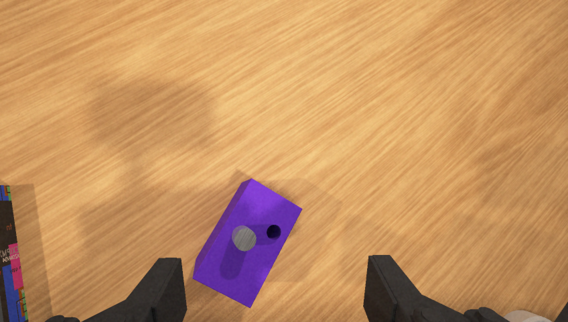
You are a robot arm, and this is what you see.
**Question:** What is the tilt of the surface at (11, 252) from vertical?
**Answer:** 0°

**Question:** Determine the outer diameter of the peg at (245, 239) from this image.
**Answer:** 13 millimetres

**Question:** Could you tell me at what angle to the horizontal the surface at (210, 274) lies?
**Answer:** 0°

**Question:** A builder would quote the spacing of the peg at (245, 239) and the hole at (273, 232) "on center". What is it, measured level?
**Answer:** 22 millimetres

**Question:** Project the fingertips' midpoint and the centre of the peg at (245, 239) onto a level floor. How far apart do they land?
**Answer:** 7 millimetres

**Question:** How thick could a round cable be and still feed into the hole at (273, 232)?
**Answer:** 10 millimetres

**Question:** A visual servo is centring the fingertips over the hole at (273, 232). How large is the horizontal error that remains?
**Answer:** 21 millimetres

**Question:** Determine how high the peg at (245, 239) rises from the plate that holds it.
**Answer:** 18 millimetres

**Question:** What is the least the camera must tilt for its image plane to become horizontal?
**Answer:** 17°

